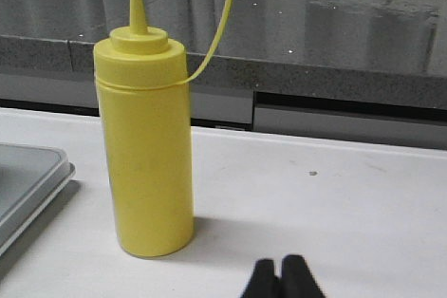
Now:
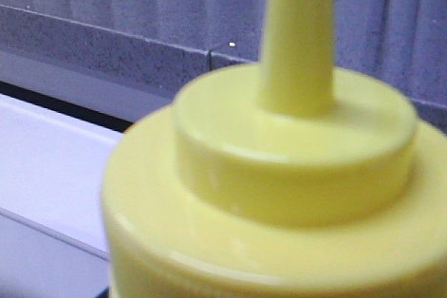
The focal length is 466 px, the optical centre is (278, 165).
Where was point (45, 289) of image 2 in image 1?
[13, 163]
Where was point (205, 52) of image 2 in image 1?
[65, 41]
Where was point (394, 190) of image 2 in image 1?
[155, 41]
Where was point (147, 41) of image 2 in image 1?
[21, 38]
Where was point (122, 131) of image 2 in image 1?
[4, 108]
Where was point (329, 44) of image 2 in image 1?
[135, 11]
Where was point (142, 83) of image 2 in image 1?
[20, 68]
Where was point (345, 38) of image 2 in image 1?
[156, 27]
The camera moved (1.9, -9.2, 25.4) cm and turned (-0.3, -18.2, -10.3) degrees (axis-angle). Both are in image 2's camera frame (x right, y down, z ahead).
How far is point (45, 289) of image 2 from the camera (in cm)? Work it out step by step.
In image 1: (13, 163)
Lens distortion: small
Corrected for the turn = (13, 163) rotated by (0.3, 18.2, 10.3) degrees = (187, 131)
Disparity in y = 131 - 289 = -158 px
Pixels from centre = 131 - 165 = -34 px
Depth = (focal length * move down - pixels from centre * move ahead) / disparity = (466 * (-9.2) - (-34) * 25.4) / (-158) = (-4287.2 - (-863.6)) / (-158) = -3423.6 / (-158) = 21.7 cm
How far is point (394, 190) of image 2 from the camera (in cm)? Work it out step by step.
In image 1: (155, 41)
Lens distortion: small
Corrected for the turn = (155, 41) rotated by (0.3, 18.2, 10.3) degrees = (329, 35)
Disparity in y = 35 - 190 = -155 px
Pixels from centre = 35 - 165 = -130 px
Depth = (focal length * move down - pixels from centre * move ahead) / disparity = (466 * (-9.2) - (-130) * 25.4) / (-155) = (-4287.2 - (-3302)) / (-155) = -985.2 / (-155) = 6.4 cm
